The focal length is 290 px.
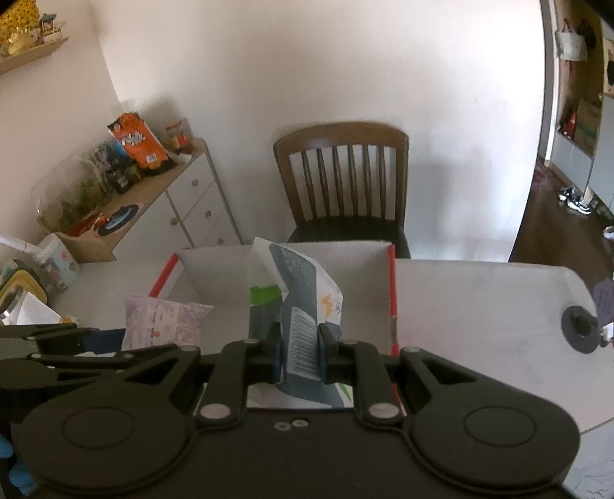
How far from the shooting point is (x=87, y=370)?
111 mm

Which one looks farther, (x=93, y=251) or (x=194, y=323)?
(x=93, y=251)

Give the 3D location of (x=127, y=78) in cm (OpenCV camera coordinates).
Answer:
(-68.0, -72.3, 78.9)

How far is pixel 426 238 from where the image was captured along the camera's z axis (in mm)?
1119

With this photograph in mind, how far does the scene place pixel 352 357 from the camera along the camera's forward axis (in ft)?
0.31

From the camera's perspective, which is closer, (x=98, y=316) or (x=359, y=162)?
(x=98, y=316)

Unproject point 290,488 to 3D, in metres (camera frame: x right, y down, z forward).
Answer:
(-0.002, 0.037, 0.036)

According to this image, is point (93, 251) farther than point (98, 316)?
Yes

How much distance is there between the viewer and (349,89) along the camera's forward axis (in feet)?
2.54

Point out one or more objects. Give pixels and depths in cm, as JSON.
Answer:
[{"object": "grey-green-white pouch", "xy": [293, 303], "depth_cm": 13.1}]

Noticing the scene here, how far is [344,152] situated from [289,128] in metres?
0.20

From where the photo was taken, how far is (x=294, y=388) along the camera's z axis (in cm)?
11.1

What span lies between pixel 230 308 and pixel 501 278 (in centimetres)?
40.3

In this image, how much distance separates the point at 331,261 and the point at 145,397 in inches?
10.67

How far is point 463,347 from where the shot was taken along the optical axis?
0.950ft

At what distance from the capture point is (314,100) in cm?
82.0

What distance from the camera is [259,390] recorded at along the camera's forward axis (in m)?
0.11

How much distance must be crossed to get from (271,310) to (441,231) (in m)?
1.12
